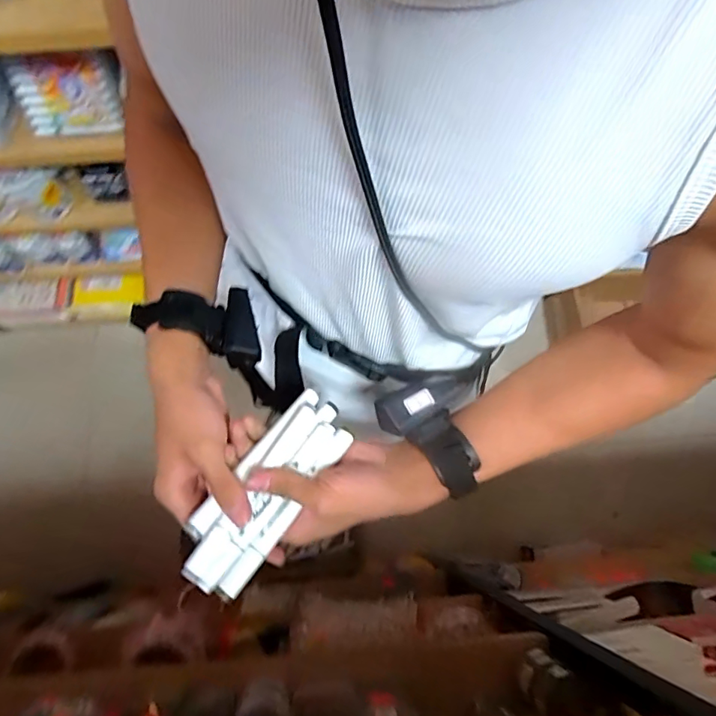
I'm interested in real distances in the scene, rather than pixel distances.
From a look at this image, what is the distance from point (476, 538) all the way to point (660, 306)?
120.7 cm

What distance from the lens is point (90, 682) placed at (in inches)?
21.95

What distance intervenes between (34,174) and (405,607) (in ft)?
3.245

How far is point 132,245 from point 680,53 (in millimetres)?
1222

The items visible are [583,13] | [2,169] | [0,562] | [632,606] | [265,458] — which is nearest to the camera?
[583,13]

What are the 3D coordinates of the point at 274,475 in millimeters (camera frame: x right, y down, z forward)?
(-64, 88, 372)

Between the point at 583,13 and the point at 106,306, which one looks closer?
the point at 583,13

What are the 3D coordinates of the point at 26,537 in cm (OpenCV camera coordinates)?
(-96.2, 51.8, 141.6)

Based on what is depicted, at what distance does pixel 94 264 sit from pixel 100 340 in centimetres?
34.4

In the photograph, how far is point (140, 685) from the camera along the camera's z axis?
1.883ft

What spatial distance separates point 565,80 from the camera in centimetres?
17.5

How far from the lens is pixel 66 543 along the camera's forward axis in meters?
1.444

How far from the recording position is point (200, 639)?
2.208 ft

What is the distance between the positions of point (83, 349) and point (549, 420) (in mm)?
1540

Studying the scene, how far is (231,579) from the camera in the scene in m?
0.358

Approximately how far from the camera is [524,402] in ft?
1.300

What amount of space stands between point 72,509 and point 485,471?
1.526m

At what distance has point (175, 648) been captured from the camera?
648 millimetres

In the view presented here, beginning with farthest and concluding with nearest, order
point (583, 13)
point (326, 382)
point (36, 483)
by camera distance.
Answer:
point (36, 483) > point (326, 382) > point (583, 13)

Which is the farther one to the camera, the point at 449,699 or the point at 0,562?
the point at 0,562

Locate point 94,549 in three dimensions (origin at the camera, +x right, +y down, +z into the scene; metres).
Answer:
(-0.792, 0.575, 1.474)

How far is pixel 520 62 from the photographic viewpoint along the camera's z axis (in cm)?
17.5

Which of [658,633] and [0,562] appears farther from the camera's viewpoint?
[0,562]
